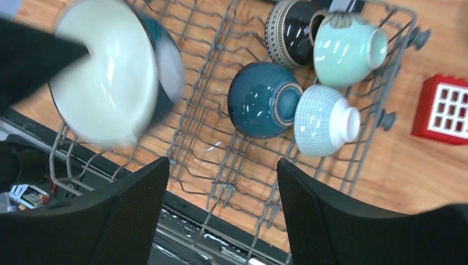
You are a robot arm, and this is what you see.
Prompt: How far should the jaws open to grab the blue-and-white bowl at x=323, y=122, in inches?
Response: 3.7 in, roughly.

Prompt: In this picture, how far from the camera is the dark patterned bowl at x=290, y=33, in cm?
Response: About 34.0 cm.

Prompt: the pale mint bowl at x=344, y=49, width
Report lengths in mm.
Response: Around 103 mm, I'd say.

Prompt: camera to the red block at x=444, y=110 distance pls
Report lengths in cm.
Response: Depth: 35.6 cm.

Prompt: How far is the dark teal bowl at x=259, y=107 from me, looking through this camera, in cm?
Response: About 32.2 cm.

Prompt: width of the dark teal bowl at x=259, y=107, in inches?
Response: It's about 3.8 in across.

